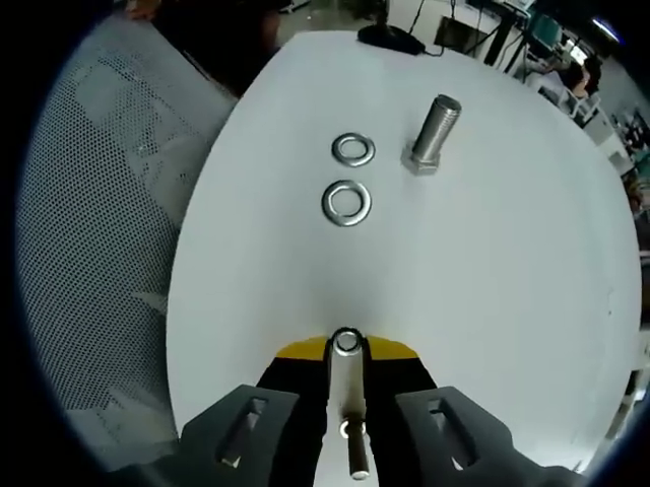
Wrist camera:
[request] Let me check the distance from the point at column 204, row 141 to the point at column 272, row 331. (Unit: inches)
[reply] About 8.0 inches apart.
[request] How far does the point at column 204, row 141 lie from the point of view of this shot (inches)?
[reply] It's 7.1 inches away.
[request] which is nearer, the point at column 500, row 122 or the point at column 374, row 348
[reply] The point at column 374, row 348 is closer.
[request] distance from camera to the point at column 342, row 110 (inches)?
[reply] 7.2 inches, roughly.
